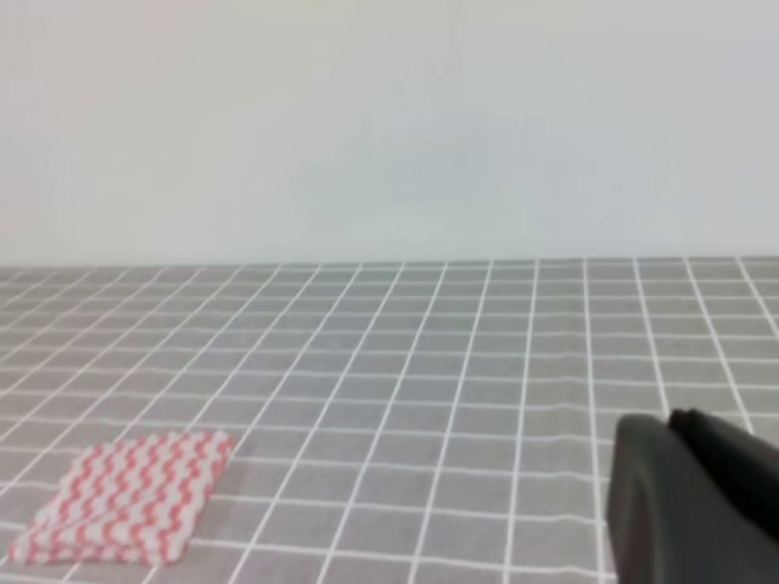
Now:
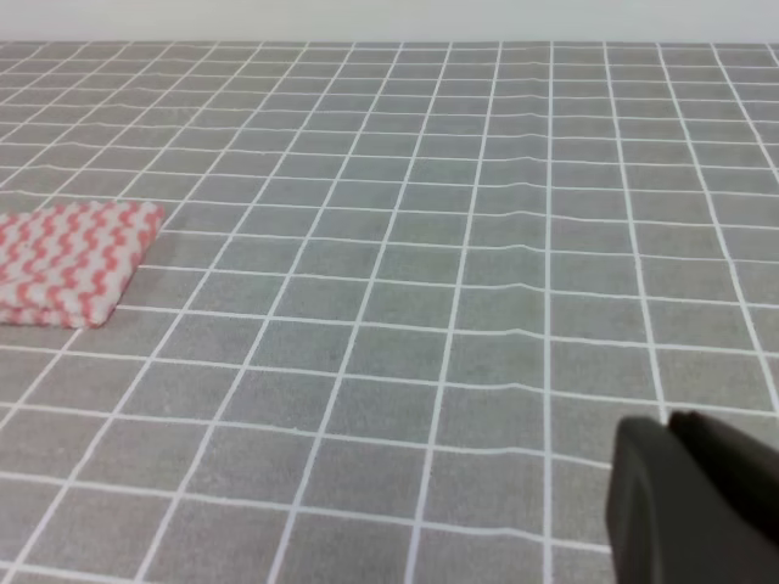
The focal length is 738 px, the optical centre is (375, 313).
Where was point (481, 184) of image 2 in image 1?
[527, 406]
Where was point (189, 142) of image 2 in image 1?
[255, 366]
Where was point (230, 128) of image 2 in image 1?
[293, 350]
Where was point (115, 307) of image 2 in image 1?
[188, 542]
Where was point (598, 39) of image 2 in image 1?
[628, 256]
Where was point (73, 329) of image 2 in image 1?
[150, 566]
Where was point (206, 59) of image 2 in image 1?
[270, 281]
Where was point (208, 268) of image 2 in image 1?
[274, 497]
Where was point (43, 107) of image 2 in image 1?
[125, 332]
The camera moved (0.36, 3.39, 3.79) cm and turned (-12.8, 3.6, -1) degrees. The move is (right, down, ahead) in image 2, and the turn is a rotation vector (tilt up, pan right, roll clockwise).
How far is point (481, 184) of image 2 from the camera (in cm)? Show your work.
In image 1: (527, 406)
Lens distortion: small
Corrected for the turn = (527, 406) rotated by (12.8, -3.6, 1) degrees = (478, 242)
Shift in y = 242 − 184 = 58 px
Pixels from centre = 242 − 313 = -71 px
Depth = (focal length × move down − pixels from centre × move ahead) ÷ shift = (738 × 3.39 − (-71) × 3.79) ÷ 58 = (2501.82 − (-269.09)) ÷ 58 = 2770.91 ÷ 58 = 47.8 cm
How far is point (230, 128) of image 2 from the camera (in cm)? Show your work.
In image 1: (293, 350)
Lens distortion: small
Corrected for the turn = (293, 350) rotated by (12.8, -3.6, 1) degrees = (245, 181)
Shift in y = 181 − 128 = 53 px
Pixels from centre = 181 − 313 = -132 px
Depth = (focal length × move down − pixels from centre × move ahead) ÷ shift = (738 × 3.39 − (-132) × 3.79) ÷ 53 = (2501.82 − (-500.28)) ÷ 53 = 3002.1 ÷ 53 = 56.6 cm
